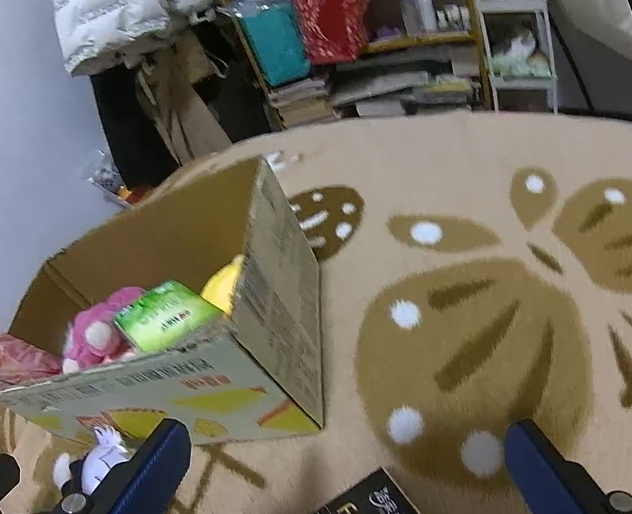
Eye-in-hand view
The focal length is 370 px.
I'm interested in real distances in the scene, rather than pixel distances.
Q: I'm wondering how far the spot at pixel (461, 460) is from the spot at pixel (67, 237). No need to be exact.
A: They're about 1361 millimeters apart.
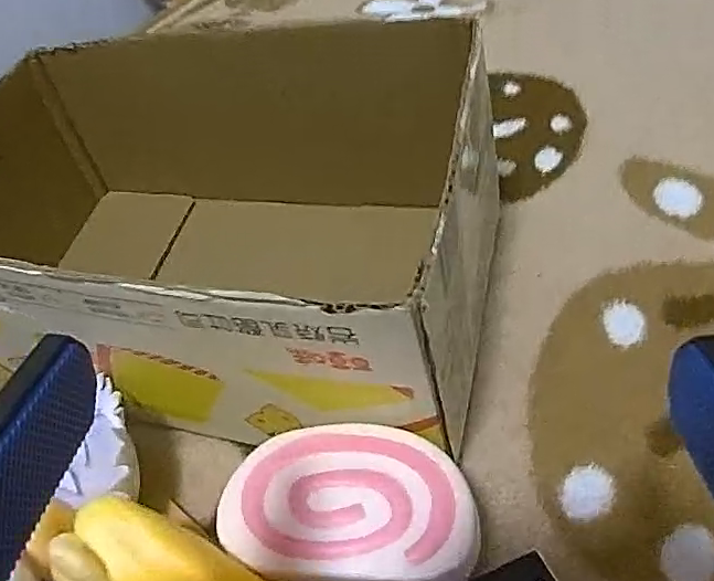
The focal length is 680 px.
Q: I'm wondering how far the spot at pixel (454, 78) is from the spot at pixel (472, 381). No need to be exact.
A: They're about 126 millimeters apart.
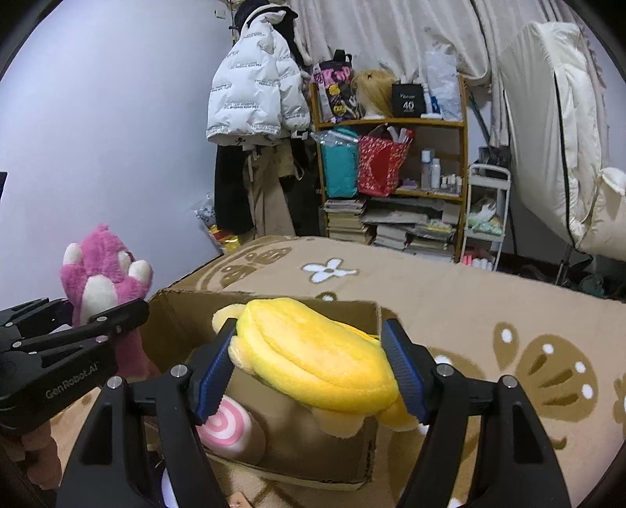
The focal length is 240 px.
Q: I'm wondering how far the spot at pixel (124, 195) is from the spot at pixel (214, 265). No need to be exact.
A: They're about 768 millimeters apart.
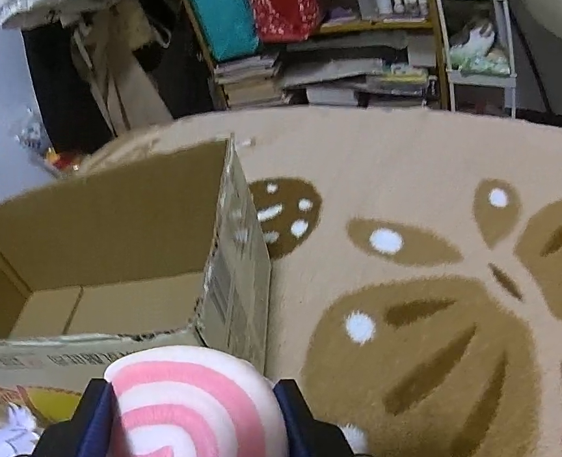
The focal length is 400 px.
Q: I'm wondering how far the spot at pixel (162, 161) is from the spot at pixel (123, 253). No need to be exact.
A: They're about 95 millimeters apart.
